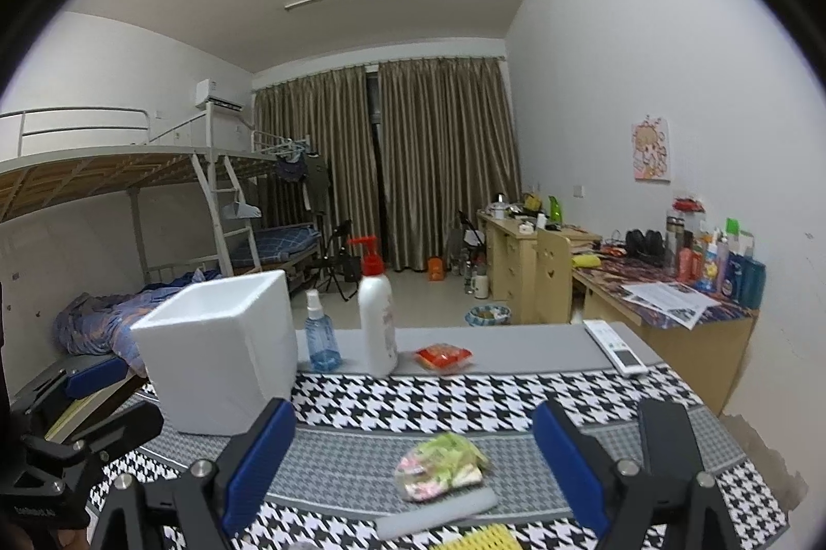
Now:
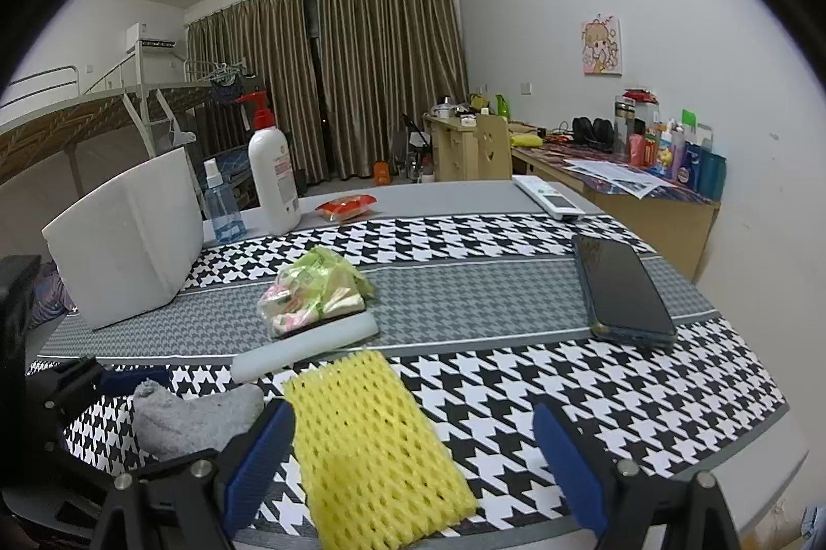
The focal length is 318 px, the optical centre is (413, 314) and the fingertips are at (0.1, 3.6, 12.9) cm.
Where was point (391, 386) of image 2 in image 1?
out of view
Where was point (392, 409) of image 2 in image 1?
out of view
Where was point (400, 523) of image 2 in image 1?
out of view
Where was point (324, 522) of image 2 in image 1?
out of view
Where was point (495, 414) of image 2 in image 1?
out of view
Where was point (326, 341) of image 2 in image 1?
[457, 512]
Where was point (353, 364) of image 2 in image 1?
[485, 535]
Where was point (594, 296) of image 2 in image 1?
[653, 467]
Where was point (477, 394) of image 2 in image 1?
out of view
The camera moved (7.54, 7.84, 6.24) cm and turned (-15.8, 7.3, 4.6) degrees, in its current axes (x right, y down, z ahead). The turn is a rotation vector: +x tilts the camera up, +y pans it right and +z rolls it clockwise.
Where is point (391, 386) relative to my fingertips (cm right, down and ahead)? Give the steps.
Match in image 1: out of view, so can't triangulate
Depth: about 17.0 cm
Right of the camera: about -1.2 cm
Down from the camera: about 4.0 cm
Offset = (right, down, depth) - fingertips = (-1.2, 4.0, 17.0) - (0.1, 3.6, 12.9) = (-1.3, 0.4, 4.1) cm
Between the fingers? no
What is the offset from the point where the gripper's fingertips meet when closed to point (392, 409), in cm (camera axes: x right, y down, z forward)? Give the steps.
Match in image 1: out of view, so can't triangulate
Depth: about 15.8 cm
Right of the camera: about -1.1 cm
Down from the camera: about 4.9 cm
Offset = (right, down, depth) - fingertips = (-1.1, 4.9, 15.8) - (0.1, 3.6, 12.9) = (-1.2, 1.3, 2.9) cm
Between the fingers? no
